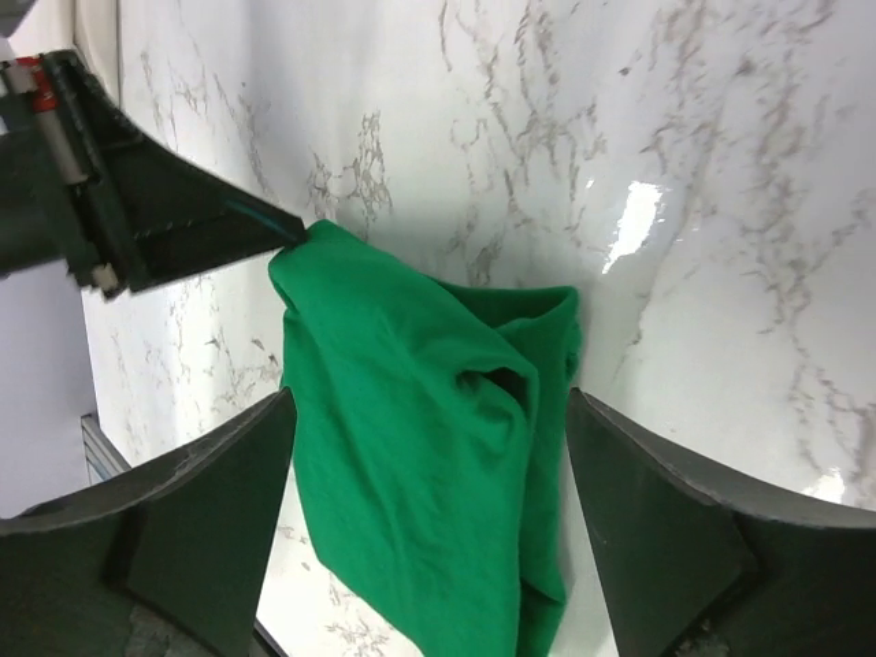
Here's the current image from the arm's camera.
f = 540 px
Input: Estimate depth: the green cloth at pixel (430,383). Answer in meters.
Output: 0.196 m.
